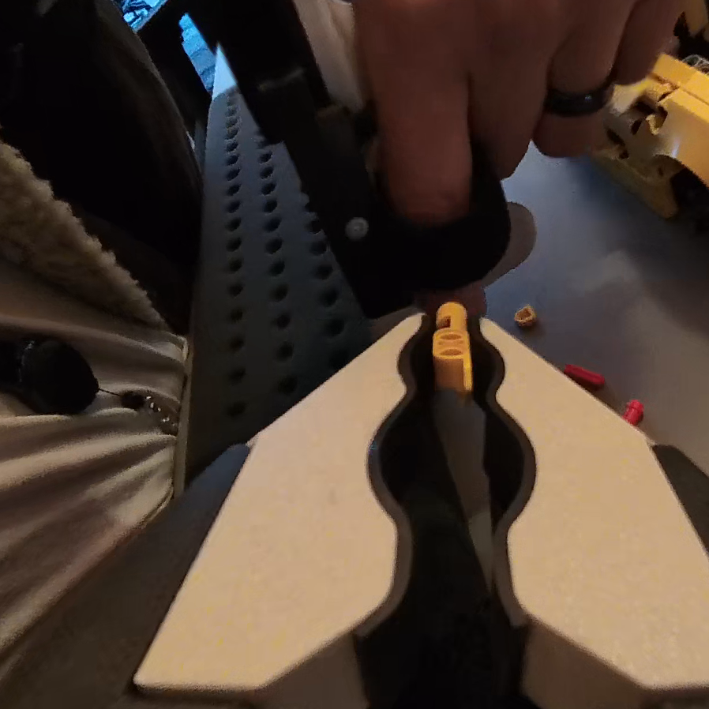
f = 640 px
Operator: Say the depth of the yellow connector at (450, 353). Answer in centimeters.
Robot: 12 centimeters, roughly.
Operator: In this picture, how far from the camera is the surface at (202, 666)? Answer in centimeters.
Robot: About 7 centimeters.
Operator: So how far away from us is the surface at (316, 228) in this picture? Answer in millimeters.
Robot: About 343 millimeters.
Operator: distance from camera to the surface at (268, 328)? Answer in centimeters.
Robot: I'd say 30 centimeters.
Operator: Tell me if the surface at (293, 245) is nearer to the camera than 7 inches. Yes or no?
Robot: No.
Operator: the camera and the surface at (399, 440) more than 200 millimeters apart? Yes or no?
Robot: No.
